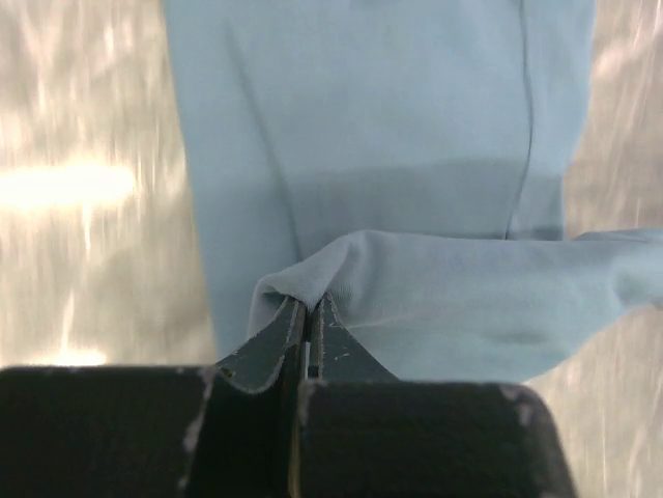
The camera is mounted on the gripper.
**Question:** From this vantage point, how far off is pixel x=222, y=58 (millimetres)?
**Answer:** Approx. 218 millimetres.

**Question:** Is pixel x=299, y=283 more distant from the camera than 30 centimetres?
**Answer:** No.

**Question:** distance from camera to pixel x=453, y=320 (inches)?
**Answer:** Approx. 9.9 inches.

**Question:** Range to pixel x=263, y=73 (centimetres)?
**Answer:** Approx. 22.7 centimetres.

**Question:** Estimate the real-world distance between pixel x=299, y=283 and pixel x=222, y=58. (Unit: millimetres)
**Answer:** Approx. 142 millimetres.

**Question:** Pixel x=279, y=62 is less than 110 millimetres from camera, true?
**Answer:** No.

